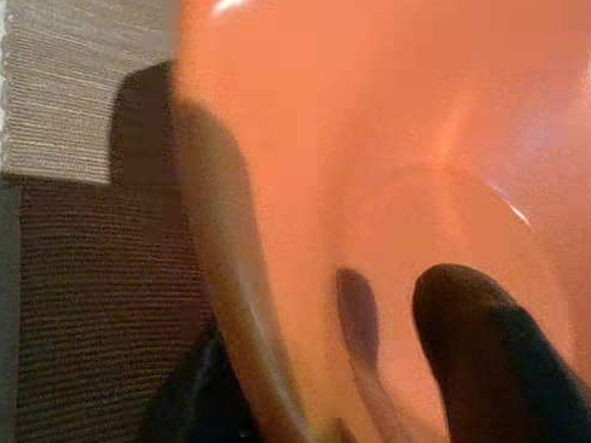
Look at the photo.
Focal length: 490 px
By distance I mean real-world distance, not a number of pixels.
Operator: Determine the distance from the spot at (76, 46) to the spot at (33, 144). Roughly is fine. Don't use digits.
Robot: four centimetres
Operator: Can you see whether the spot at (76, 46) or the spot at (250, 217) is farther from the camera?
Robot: the spot at (76, 46)
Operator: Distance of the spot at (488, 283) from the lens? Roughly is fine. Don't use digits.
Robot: nine centimetres
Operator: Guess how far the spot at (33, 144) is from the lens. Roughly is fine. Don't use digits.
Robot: twelve centimetres
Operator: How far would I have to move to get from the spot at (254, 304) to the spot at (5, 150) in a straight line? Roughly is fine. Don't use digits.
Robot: nine centimetres
